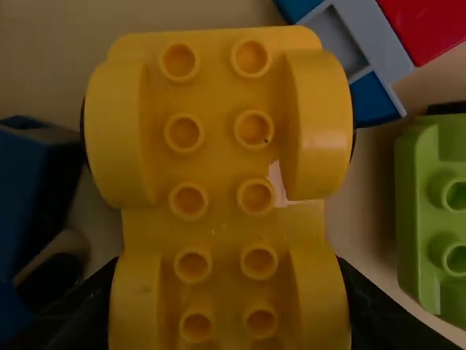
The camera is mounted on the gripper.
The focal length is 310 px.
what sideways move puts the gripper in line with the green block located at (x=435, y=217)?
5.3 centimeters to the right
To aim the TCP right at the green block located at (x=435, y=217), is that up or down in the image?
up
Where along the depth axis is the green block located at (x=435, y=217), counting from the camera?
approx. 7.6 centimeters
